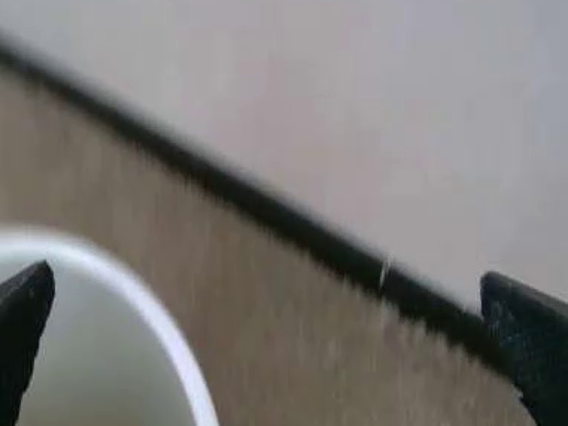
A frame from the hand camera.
Determine whether the spot at (307, 425) or the spot at (349, 97) is closer to the camera. Reply in plain English. -> The spot at (349, 97) sits closer.
Determine whether the spot at (485, 186) or the spot at (127, 55) is closer to the camera. Reply in plain English. -> The spot at (485, 186) sits closer.
Determine whether the spot at (309, 151) or the spot at (321, 58) is closer to the camera. Reply in plain English. -> The spot at (321, 58) sits closer.
How far back from the lens is the spot at (395, 300)? Round it. Reply in plain English. -> Approximately 54cm.
Please compute the straight-line distance between the spot at (321, 58) and the spot at (307, 425). Round it. Reply in plain English. -> I get 27cm.
